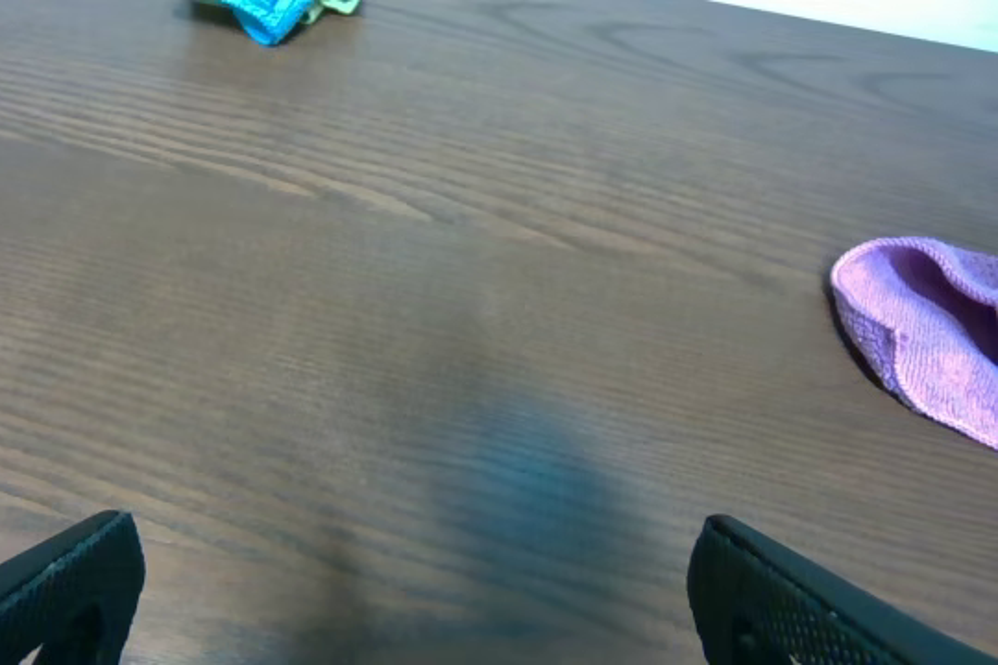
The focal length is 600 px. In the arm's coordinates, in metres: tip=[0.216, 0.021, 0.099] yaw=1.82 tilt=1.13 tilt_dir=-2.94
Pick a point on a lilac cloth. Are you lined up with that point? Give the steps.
Lilac cloth: at (913, 285)
Going straight down, the gripper lands: below the picture
Gap right in the picture: about 0.272 m
Gap up in the picture: about 0.180 m
Picture right, in the arm's axes = (cos(yaw), sin(yaw)) = (cos(1.82), sin(1.82)) = (-0.247, 0.969)
Picture up, in the arm's axes = (-sin(yaw), cos(yaw)) = (-0.969, -0.247)
Move = gap right * picture right + gap up * picture up = 0.272 * (-0.247, 0.969) + 0.180 * (-0.969, -0.247) = (-0.242, 0.219) m
New position = tip + move = (0.216, 0.021) + (-0.242, 0.219) = (-0.026, 0.240) m
Length of the move = sqrt((-0.242)^2 + 0.219^2) = 0.326 m
Lined up (within 0.02 m)? 0.326 >= 0.02, so no
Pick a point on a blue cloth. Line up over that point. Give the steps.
Blue cloth: at (265, 30)
Going straight down, the gripper lands: below the picture
Gap right in the picture: about -0.083 m
Gap up in the picture: about 0.350 m
Picture right, in the arm's axes = (cos(yaw), sin(yaw)) = (cos(1.82), sin(1.82)) = (-0.247, 0.969)
Picture up, in the arm's axes = (-sin(yaw), cos(yaw)) = (-0.969, -0.247)
Move = gap right * picture right + gap up * picture up = -0.083 * (-0.247, 0.969) + 0.350 * (-0.969, -0.247) = (-0.319, -0.167) m
New position = tip + move = (0.216, 0.021) + (-0.319, -0.167) = (-0.103, -0.146) m
Length of the move = sqrt((-0.319)^2 + (-0.167)^2) = 0.360 m
Already lined up (within 0.02 m)? 0.360 >= 0.02, so no
